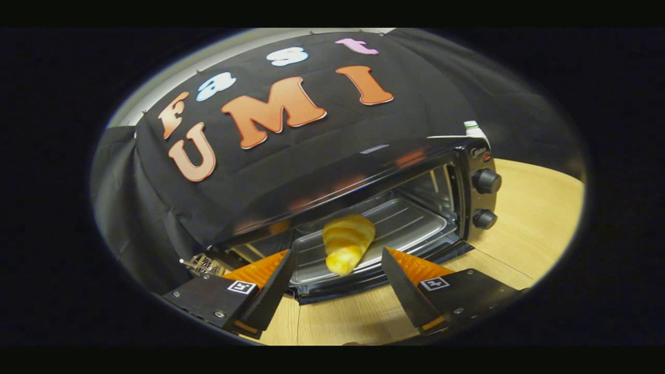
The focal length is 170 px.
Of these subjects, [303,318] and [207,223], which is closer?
[303,318]

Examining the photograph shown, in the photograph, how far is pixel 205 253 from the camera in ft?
0.46

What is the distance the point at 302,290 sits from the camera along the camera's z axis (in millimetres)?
195

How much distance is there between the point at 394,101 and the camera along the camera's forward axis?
624 mm

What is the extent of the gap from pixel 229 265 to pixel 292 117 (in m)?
0.66

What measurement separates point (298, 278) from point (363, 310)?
0.10 meters

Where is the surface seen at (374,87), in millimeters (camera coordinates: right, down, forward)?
(165, -540, 597)

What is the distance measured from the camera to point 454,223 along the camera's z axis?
170 millimetres

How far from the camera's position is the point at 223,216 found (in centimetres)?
74.5

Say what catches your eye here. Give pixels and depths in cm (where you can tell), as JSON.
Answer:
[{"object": "grey metal baking tray", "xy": [415, 221], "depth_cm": 20.1}, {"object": "light wooden tabletop", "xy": [529, 218]}, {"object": "black toaster oven", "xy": [364, 208]}]

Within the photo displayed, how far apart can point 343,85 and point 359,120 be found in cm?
19.9

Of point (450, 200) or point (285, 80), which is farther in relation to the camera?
point (285, 80)

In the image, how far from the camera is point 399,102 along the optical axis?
62.5 cm

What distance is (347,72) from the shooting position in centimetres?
56.3

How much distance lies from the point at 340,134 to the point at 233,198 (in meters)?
0.60

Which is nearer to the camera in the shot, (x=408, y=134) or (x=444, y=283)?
(x=444, y=283)

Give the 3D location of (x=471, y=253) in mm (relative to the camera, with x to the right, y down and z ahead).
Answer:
(183, 92, 162)

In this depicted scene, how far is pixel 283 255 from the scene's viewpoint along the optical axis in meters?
0.14
